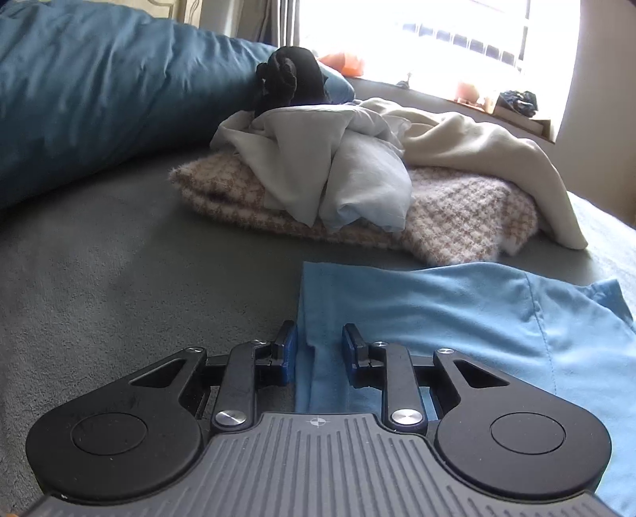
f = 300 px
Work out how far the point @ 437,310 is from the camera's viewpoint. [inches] 6.6 inches
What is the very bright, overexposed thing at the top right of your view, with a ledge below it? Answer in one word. Window
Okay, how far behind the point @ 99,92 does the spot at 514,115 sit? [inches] 39.3 inches
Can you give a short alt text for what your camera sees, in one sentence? A black and grey gripper faces a grey, soft surface with a pile of fabrics near a bright window.
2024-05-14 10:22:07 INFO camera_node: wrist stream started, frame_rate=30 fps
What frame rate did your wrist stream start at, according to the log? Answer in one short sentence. The wrist stream started at 30 fps.
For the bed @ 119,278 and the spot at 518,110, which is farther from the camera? the spot at 518,110
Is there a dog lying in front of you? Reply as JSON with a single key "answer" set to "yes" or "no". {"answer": "no"}
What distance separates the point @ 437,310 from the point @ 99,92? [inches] 14.9 inches
